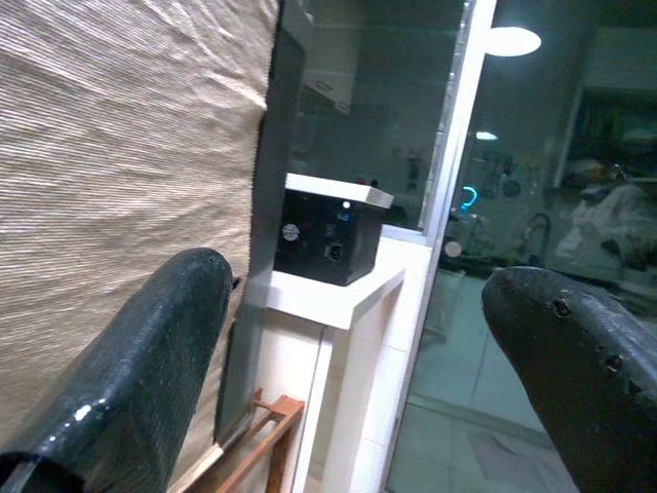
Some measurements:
Could you estimate how far the black appliance at (329, 241) is from the camera? Give it in cm. Digits only.
Answer:
69.0
please estimate depth for the cloth at (113, 134)
Give it in cm. Digits only.
Answer:
22.7
Camera-to-surface at (358, 193) range? Give it in cm. Digits only.
Answer:
67.1
Can you tell me which is farther away, the surface at (35, 95) or the surface at (390, 274)?
Answer:
surface at (390, 274)
camera to the surface at (181, 245) distance pls
Give it in cm. Digits only.
Answer:
29.8
Could you estimate how far the surface at (498, 299) is from the camera? Give it in cm. Digits only.
Answer:
9.5
Depth to the surface at (36, 112), please. Give it in cm. Digits only.
Answer:
18.7
i need the depth for the surface at (533, 345)
Give it in cm. Digits only.
Answer:
8.4
